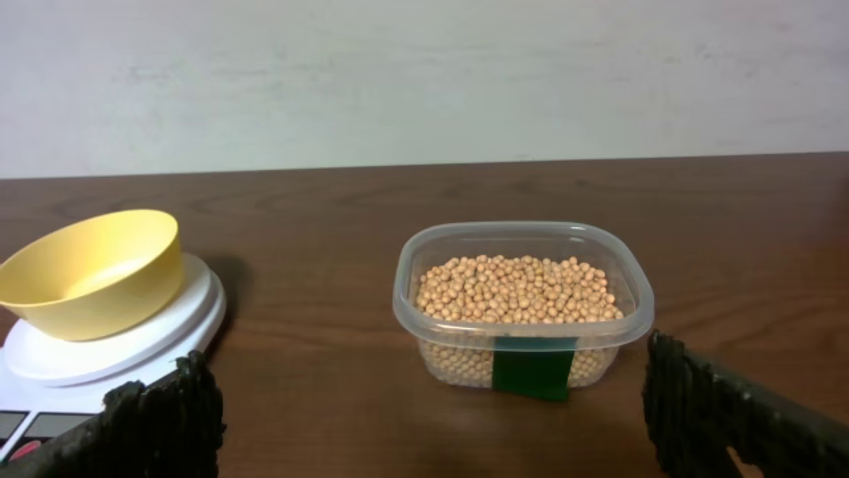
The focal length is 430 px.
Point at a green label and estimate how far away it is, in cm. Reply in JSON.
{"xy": [528, 372], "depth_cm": 26.5}
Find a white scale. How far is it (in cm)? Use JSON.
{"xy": [60, 373], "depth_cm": 28.8}
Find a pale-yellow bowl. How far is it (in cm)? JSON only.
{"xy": [93, 254], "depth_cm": 35.0}
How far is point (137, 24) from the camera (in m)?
0.538
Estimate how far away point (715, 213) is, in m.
0.464
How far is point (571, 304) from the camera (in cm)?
28.0
